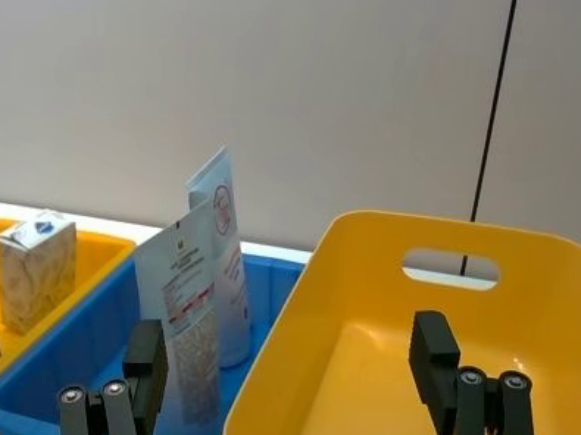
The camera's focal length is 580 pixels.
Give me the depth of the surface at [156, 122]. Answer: 67.1 cm.
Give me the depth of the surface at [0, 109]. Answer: 71.7 cm.
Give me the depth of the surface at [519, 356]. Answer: 49.7 cm.
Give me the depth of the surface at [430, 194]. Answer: 62.2 cm.
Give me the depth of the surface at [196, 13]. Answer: 60.1 cm.
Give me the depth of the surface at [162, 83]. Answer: 64.6 cm.
